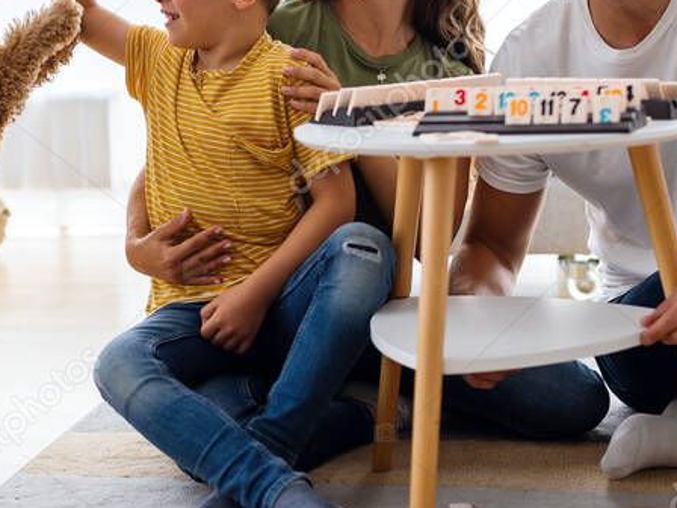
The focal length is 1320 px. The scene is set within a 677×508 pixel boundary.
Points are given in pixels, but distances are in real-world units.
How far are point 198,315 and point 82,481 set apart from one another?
25 cm

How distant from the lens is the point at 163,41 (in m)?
1.73

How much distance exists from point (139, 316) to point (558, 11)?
1.23 meters

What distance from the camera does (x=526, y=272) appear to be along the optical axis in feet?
10.00

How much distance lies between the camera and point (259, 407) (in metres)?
1.64

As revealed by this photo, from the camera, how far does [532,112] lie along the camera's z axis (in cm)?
125

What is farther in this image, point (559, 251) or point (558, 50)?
point (559, 251)

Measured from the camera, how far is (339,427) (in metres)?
1.70

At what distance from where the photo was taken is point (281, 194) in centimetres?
166

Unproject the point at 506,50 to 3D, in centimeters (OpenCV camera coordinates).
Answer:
(22, -26, 172)

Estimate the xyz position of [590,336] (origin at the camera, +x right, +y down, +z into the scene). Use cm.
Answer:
(25, 8, 132)

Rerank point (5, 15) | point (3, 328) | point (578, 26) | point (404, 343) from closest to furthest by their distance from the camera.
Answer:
point (404, 343), point (578, 26), point (3, 328), point (5, 15)

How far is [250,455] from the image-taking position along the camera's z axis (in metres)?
1.43

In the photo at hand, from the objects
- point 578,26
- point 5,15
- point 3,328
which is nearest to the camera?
point 578,26

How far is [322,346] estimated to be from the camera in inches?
58.5

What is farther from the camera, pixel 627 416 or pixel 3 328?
pixel 3 328

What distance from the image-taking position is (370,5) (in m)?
1.85

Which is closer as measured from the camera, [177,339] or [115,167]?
[177,339]

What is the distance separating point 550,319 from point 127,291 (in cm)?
167

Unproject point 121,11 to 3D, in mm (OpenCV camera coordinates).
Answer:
(-610, -681, 3684)

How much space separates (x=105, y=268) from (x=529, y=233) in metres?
1.68

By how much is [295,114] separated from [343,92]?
228 millimetres

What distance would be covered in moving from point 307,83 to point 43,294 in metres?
1.50
